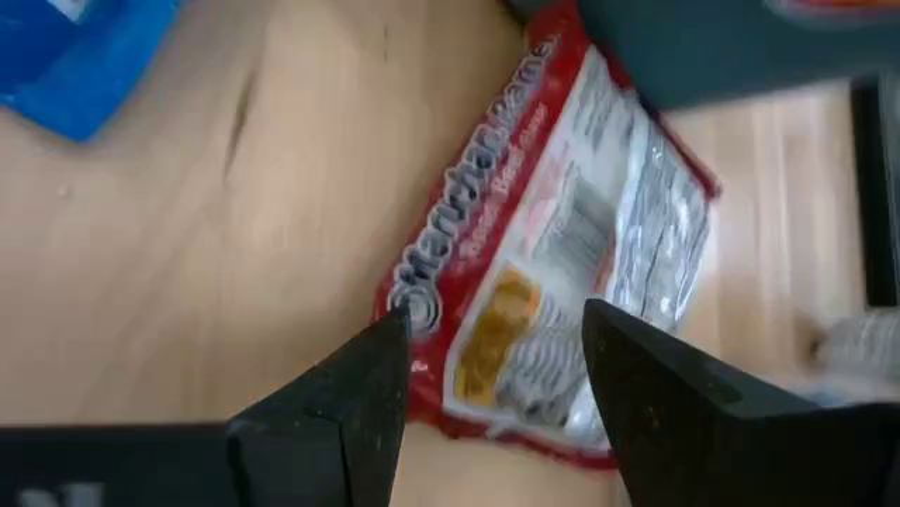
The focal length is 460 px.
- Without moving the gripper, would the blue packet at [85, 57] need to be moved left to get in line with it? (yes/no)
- no
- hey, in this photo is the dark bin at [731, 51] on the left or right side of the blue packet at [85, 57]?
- right
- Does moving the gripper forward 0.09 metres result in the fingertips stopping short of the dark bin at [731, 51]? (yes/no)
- no
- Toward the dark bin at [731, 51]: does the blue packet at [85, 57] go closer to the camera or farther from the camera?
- farther
